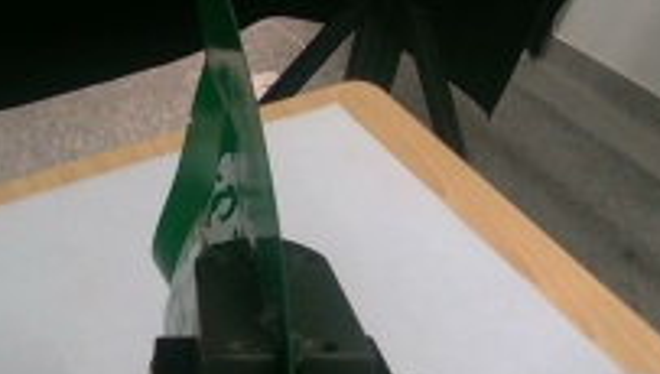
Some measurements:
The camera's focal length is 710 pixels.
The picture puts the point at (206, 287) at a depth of 100 millimetres.
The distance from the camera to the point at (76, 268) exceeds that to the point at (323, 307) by 322 millimetres.
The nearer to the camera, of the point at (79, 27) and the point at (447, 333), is the point at (447, 333).
